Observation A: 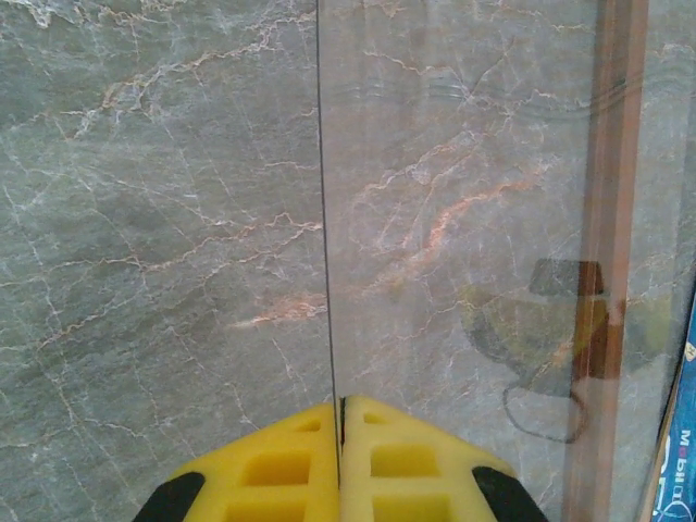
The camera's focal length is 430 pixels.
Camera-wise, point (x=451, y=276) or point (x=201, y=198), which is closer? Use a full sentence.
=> For point (x=451, y=276) versus point (x=201, y=198), closer to the camera is point (x=201, y=198).
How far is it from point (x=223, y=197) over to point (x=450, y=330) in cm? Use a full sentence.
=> The actual distance between point (x=223, y=197) and point (x=450, y=330) is close to 12.1 cm.
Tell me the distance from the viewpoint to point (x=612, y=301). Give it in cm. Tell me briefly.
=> From the lens, point (x=612, y=301) is about 26.1 cm away.
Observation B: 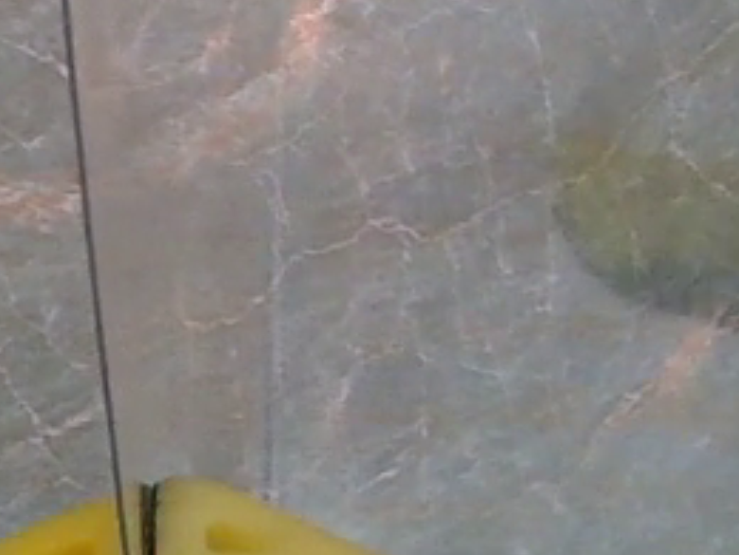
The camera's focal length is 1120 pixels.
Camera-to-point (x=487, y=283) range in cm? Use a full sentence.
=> Relative to the camera, point (x=487, y=283) sits at a depth of 21.0 cm.
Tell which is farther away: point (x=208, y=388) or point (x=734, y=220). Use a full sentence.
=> Of point (x=208, y=388) and point (x=734, y=220), the one with the larger depth is point (x=734, y=220).
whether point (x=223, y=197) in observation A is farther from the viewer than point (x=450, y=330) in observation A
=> No
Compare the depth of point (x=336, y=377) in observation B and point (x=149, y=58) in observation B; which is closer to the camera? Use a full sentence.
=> Weighing point (x=336, y=377) in observation B against point (x=149, y=58) in observation B for camera distance, the nearer is point (x=149, y=58) in observation B.
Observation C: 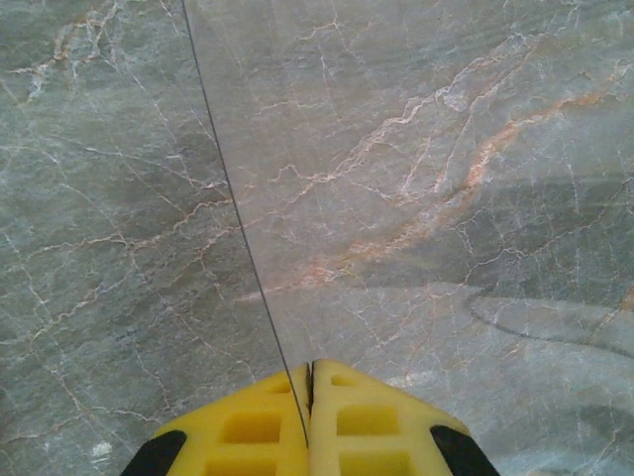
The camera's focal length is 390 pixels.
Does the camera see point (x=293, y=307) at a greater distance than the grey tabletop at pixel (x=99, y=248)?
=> Yes
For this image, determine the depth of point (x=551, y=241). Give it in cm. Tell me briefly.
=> The camera depth at point (x=551, y=241) is 16.4 cm.
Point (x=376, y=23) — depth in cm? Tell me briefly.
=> In camera coordinates, point (x=376, y=23) has a depth of 12.5 cm.
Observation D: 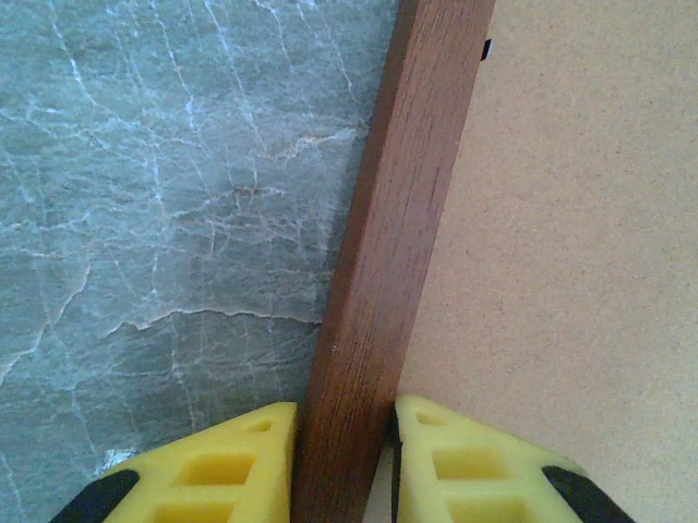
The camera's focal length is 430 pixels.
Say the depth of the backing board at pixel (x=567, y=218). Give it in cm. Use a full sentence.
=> The backing board at pixel (x=567, y=218) appears at a camera distance of 10.5 cm.
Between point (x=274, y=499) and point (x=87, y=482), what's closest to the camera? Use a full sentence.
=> Of point (x=274, y=499) and point (x=87, y=482), nearest the camera position is point (x=274, y=499).
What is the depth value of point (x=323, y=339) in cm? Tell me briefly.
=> The camera's distance to point (x=323, y=339) comes out to 8.8 cm.
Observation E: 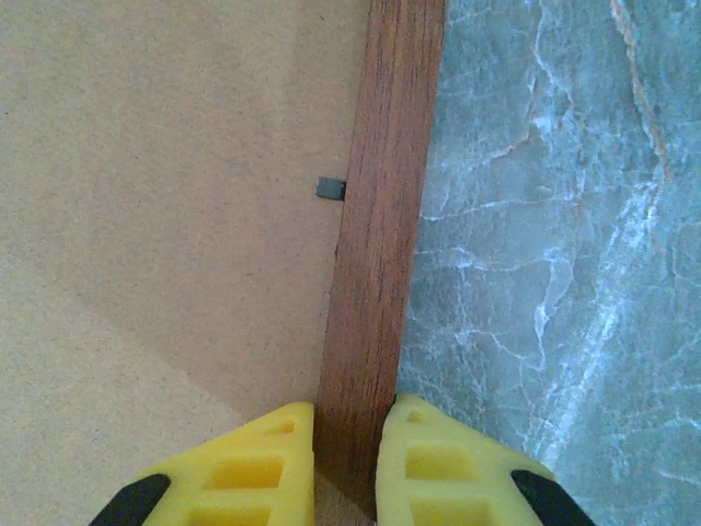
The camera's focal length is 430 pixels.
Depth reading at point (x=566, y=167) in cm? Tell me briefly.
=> The distance from the camera to point (x=566, y=167) is 9.6 cm.
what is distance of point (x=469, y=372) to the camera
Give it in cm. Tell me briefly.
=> The camera's distance to point (x=469, y=372) comes out to 9.9 cm.
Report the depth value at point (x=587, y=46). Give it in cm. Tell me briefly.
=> From the lens, point (x=587, y=46) is about 9.5 cm away.
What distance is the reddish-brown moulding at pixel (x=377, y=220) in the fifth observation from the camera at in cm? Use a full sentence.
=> The reddish-brown moulding at pixel (x=377, y=220) in the fifth observation has a depth from the camera of 8.8 cm.
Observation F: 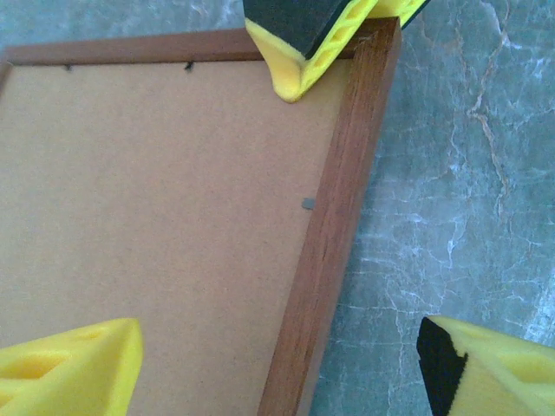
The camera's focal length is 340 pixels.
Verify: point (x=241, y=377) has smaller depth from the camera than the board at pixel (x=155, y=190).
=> Yes
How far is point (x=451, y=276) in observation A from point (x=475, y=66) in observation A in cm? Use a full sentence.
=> The distance from point (x=451, y=276) in observation A to point (x=475, y=66) in observation A is 10.0 cm.
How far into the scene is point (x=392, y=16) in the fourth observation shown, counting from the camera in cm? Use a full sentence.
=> The range from the camera to point (x=392, y=16) in the fourth observation shown is 9.3 cm.
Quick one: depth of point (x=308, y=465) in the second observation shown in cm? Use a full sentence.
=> Seen from the camera, point (x=308, y=465) in the second observation shown lies at a depth of 19.8 cm.
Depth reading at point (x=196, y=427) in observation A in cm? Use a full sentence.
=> Point (x=196, y=427) in observation A has a depth from the camera of 15.3 cm.
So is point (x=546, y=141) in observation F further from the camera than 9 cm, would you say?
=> Yes
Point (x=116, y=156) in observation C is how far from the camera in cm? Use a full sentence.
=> The camera sees point (x=116, y=156) in observation C at a depth of 10.9 cm.
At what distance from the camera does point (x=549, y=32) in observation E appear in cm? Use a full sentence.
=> Along the camera's viewing axis, point (x=549, y=32) in observation E is 9.6 cm out.
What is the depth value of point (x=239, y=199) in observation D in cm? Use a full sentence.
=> The z-distance from the camera to point (x=239, y=199) in observation D is 9.0 cm.
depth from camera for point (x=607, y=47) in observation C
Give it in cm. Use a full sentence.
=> The camera is separated from point (x=607, y=47) in observation C by 15.6 cm.
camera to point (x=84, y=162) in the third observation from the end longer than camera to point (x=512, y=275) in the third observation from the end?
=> No
